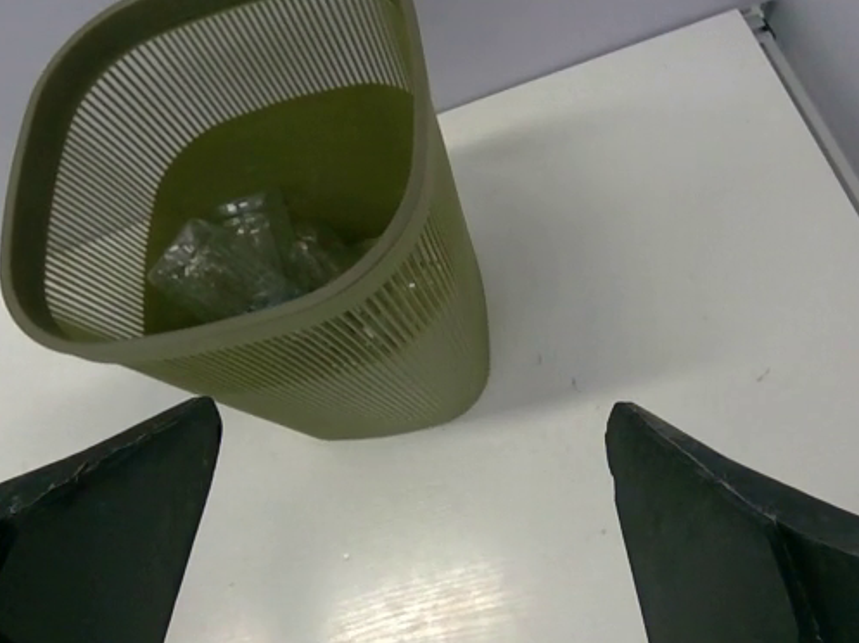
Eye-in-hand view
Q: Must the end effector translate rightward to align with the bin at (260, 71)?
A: No.
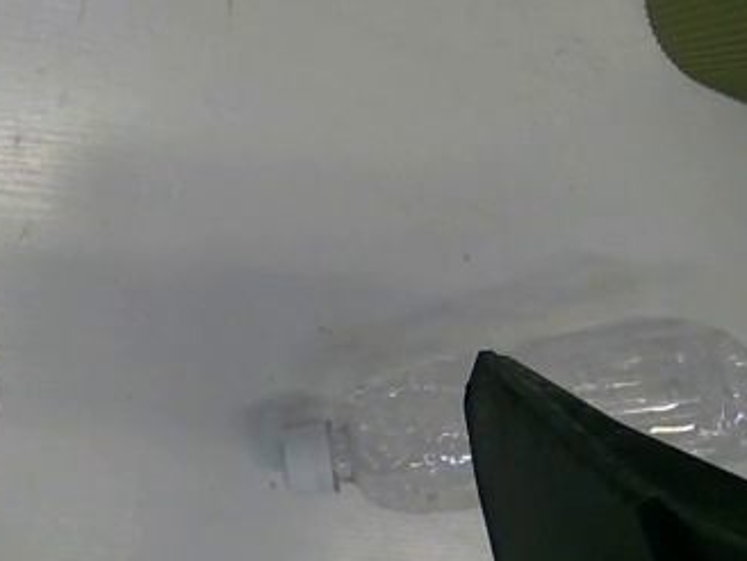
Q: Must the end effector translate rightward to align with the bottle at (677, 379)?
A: Yes.
